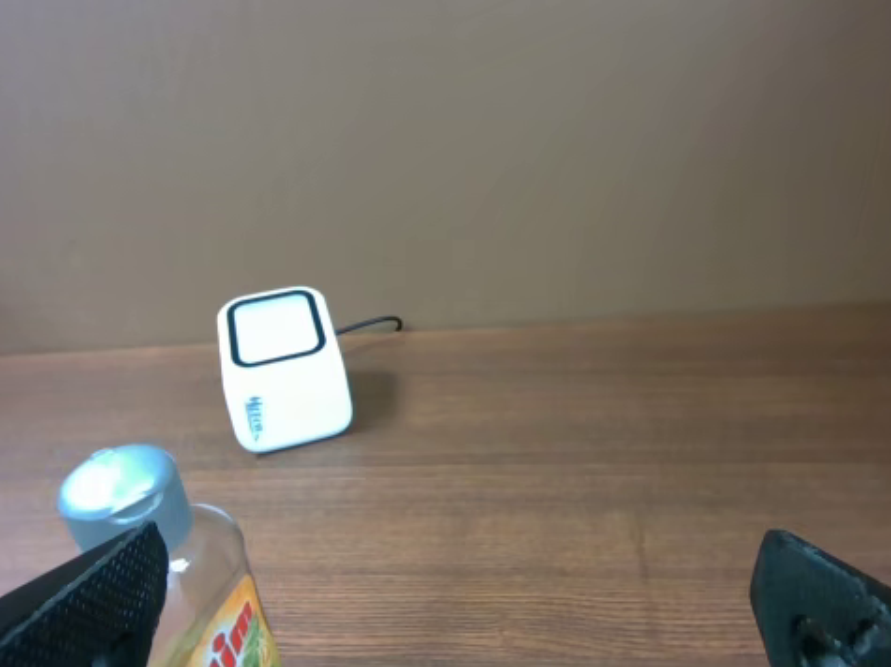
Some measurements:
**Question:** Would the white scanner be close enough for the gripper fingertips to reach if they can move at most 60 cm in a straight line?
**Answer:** yes

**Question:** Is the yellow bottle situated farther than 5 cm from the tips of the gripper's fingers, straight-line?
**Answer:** yes

